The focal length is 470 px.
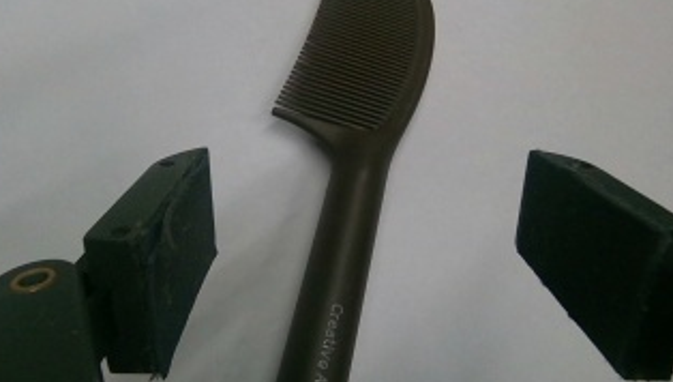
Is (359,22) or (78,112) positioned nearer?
(78,112)

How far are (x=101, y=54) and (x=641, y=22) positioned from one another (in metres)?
0.28

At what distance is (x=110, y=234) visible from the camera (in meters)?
0.07

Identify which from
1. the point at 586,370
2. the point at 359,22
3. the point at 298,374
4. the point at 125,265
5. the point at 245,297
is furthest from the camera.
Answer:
the point at 359,22

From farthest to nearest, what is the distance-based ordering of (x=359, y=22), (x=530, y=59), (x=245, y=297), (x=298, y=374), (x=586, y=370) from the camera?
(x=530, y=59) > (x=359, y=22) > (x=586, y=370) > (x=245, y=297) > (x=298, y=374)

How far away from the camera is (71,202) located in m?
0.14

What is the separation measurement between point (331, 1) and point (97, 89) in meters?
0.10

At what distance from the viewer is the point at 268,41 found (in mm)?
180

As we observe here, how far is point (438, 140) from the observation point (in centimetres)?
18.5

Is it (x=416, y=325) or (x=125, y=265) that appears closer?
(x=125, y=265)

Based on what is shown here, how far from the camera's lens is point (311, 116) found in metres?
0.17

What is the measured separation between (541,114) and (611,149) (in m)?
0.04

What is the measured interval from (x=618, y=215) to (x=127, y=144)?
0.14 meters

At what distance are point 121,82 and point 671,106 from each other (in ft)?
0.84

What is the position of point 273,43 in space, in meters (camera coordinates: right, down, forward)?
(-0.025, -0.058, 0.180)

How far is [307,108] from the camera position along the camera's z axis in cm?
17.0

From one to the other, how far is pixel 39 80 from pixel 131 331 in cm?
11.6

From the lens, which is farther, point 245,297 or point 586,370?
point 586,370

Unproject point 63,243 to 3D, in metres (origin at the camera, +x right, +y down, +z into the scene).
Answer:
(-0.079, 0.015, 0.131)

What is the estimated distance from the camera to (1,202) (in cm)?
13.0

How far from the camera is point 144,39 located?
0.16 meters

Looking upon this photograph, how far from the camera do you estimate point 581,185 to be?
0.281 feet

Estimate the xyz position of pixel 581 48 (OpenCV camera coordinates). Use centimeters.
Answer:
(12.4, -7.2, 23.5)
